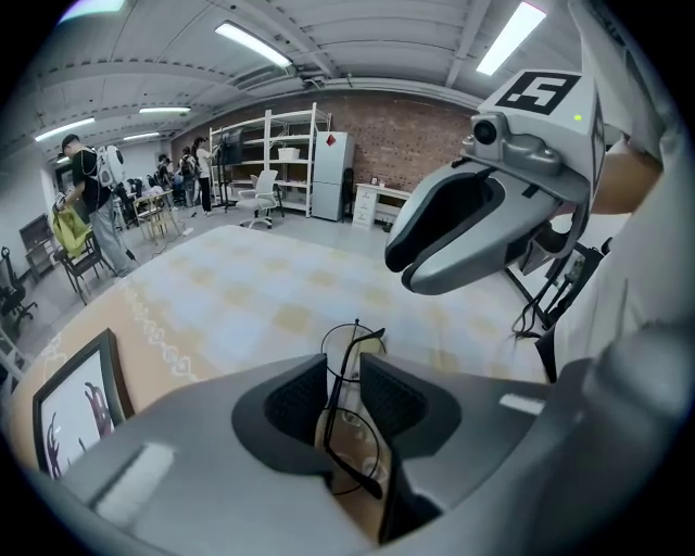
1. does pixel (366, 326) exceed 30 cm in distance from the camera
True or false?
false
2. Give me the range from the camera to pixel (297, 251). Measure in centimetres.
25.4 cm.
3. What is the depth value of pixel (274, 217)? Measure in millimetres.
About 2802 mm.
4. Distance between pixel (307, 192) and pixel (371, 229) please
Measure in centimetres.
That's roughly 134.4 cm.
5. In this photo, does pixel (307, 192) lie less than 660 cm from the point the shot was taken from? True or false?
true
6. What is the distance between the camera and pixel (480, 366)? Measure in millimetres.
Its depth is about 121 mm.
